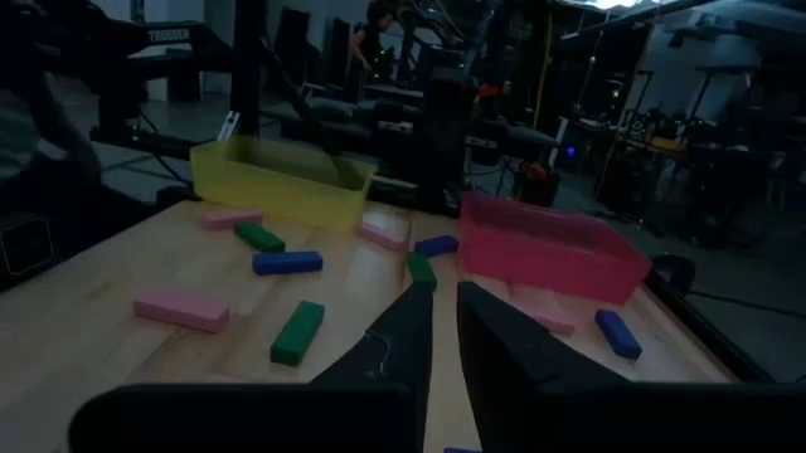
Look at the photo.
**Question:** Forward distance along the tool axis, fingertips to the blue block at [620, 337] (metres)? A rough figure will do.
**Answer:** The approach depth from the fingertips to the blue block at [620, 337] is about 0.28 metres.

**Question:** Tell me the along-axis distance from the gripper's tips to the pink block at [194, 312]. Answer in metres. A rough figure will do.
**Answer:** The approach depth from the fingertips to the pink block at [194, 312] is about 0.20 metres.

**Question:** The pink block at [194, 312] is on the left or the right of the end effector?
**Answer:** Relative to the gripper, the pink block at [194, 312] is on the left.

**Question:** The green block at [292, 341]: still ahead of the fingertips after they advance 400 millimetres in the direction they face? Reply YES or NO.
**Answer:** NO

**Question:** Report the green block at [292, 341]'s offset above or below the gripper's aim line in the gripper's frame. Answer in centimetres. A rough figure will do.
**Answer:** For the arm to point straight at the green block at [292, 341], its up/down shift in the gripper's frame is 15 centimetres down.

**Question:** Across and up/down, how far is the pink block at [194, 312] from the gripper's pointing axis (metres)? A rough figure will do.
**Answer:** To line the gripper up with the pink block at [194, 312] in its own frame, it should move 0.19 metres left and 0.13 metres down.

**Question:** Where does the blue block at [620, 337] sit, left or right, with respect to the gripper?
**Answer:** Compared with the jaws, the blue block at [620, 337] is off to the right.

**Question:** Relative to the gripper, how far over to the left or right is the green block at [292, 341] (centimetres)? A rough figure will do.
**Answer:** Centering the tool tip on the green block at [292, 341] calls for a sideways translation of 10 centimetres left.

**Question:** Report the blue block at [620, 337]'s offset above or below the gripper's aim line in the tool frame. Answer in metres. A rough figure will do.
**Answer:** In the gripper frame, the vertical correction needed to align with the blue block at [620, 337] is 0.22 metres down.

